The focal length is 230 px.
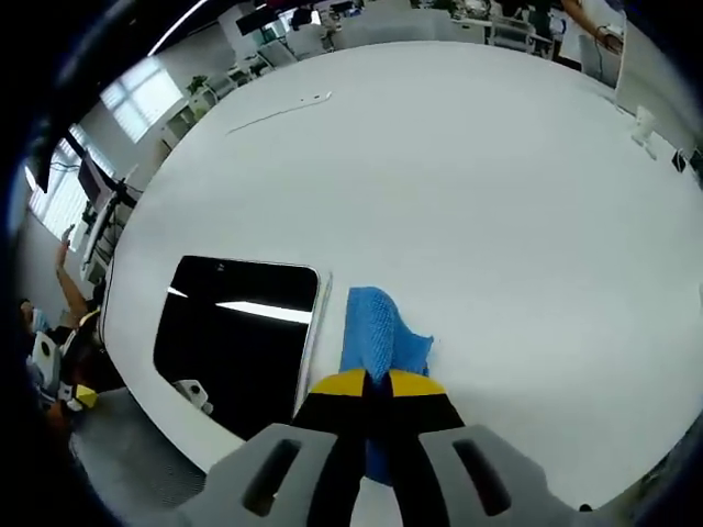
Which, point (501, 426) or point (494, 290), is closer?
point (501, 426)

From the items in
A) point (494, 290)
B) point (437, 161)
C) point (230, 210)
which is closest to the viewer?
point (494, 290)

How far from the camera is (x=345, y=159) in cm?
24.0

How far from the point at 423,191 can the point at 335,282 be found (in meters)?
0.112

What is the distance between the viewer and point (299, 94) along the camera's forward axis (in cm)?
40.0

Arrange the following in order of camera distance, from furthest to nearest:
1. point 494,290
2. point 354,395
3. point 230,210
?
point 230,210 > point 494,290 > point 354,395

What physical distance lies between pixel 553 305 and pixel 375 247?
0.149 metres

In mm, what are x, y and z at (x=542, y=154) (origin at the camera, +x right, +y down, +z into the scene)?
(216, -137, 191)

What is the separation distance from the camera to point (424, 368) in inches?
5.01

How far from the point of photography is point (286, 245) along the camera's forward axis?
0.200 m

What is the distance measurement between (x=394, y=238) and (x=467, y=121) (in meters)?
0.210

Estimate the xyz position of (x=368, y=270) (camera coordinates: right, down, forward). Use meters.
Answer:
(0.004, 0.002, 0.172)

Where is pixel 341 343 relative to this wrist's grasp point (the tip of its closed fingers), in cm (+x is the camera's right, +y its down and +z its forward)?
(-2.6, -0.3, 2.5)

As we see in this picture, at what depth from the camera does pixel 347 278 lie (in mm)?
173

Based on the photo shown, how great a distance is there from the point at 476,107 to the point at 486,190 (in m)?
0.189

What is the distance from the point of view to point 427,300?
0.153 meters

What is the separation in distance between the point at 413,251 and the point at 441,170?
9.7 cm

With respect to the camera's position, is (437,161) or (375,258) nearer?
(375,258)

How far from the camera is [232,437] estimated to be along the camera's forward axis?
13.3 cm

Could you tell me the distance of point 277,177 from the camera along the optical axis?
257mm

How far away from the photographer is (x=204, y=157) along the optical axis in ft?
1.250

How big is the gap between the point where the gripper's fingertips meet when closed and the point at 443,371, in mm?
41

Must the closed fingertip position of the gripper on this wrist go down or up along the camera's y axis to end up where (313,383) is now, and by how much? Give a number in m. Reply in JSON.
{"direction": "down", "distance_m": 0.025}

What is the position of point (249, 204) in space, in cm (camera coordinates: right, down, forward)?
(-13.4, -7.5, 24.6)

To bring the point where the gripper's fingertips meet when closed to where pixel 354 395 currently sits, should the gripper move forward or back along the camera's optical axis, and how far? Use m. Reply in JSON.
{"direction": "back", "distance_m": 0.048}

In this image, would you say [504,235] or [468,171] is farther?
[468,171]

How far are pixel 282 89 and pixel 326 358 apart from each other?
0.660m
